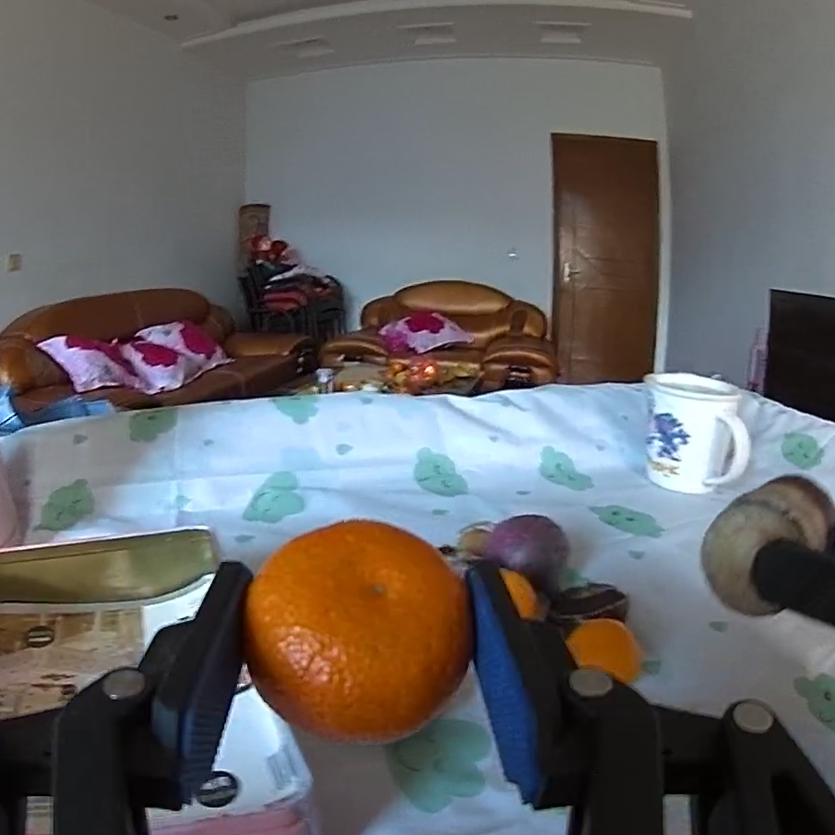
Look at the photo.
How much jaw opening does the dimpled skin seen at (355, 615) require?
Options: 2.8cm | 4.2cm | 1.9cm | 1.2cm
4.2cm
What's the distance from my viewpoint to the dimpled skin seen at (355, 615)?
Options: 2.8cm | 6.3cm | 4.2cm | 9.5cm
9.5cm
